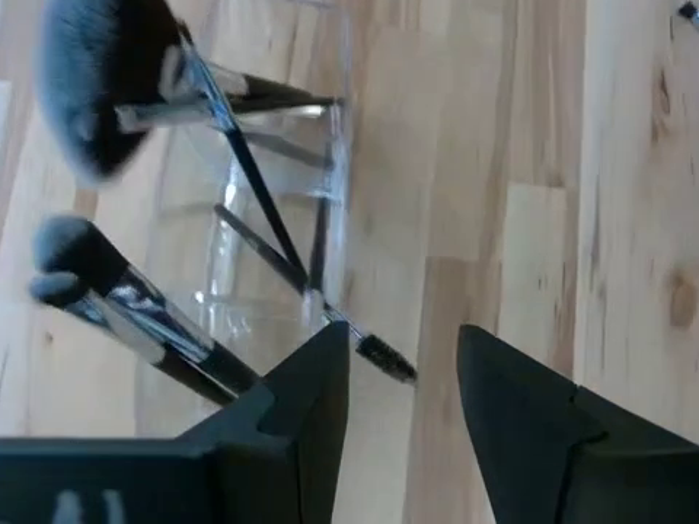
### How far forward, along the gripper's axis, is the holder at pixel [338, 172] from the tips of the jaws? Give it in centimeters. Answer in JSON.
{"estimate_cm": 17}

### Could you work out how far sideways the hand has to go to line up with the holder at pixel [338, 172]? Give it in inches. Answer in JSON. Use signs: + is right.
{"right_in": -1}

